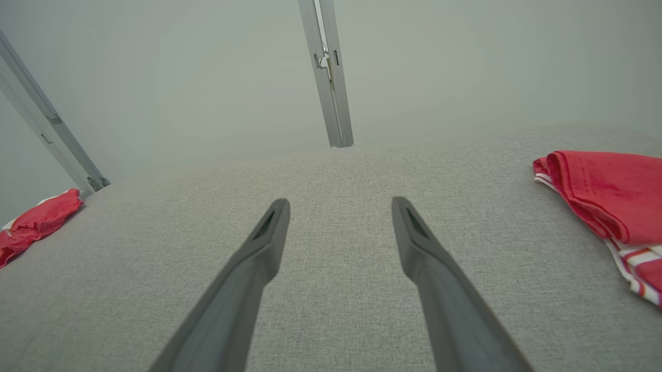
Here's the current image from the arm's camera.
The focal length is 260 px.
the spot at [355, 353] distance to camera (centimetres):
18
the spot at [536, 184] depth estimate (centimetres):
28
the spot at [106, 137] or the spot at [376, 13] in front:
spot at [376, 13]
lens-to-spot at [228, 135] distance (centimetres):
84
the spot at [493, 96] or the spot at [412, 324] farther away:
spot at [493, 96]
3D distance between the spot at [228, 135] and the spot at [106, 137] (centimetres):
50
